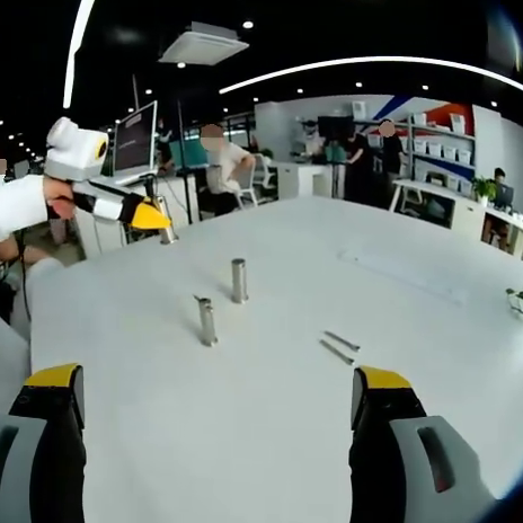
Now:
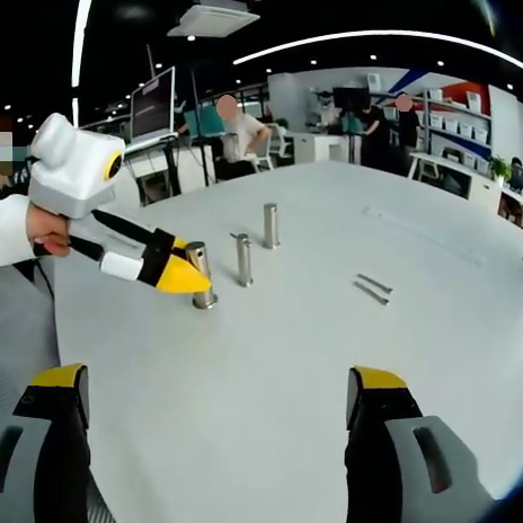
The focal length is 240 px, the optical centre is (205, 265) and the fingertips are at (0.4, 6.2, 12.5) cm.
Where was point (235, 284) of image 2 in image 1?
[199, 343]
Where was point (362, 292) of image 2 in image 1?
[328, 351]
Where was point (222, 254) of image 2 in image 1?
[188, 307]
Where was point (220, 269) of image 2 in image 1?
[186, 326]
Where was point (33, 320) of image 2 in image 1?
[10, 363]
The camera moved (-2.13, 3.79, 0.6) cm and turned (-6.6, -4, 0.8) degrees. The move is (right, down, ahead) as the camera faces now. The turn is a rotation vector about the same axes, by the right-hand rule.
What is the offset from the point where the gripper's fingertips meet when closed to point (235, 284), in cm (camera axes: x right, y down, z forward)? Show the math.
Same point in image 1: (199, 343)
Lens distortion: too large to triangulate
Estimated depth ≈ 28.5 cm
Right of the camera = (x - centre x) * depth / focal length = (235 - 205) * 28.5 / 240 = 3.6 cm
Down from the camera = (y - centre y) * depth / focal length = (284 - 265) * 28.5 / 240 = 2.3 cm
From the fingertips = (right, down, depth) - fingertips = (3.6, 2.3, 28.5) - (0.4, 6.2, 12.5) = (3.2, -3.9, 16.0) cm
Between the fingers? no
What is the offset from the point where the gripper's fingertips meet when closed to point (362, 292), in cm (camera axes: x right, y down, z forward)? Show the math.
Same point in image 1: (328, 351)
Lens distortion: too large to triangulate
Estimated depth ≈ 23.2 cm
Right of the camera ≈ 18.0 cm
Down from the camera ≈ 3.1 cm
From the fingertips = (right, down, depth) - fingertips = (18.0, 3.1, 23.2) - (0.4, 6.2, 12.5) = (17.6, -3.1, 10.7) cm
Between the fingers? no
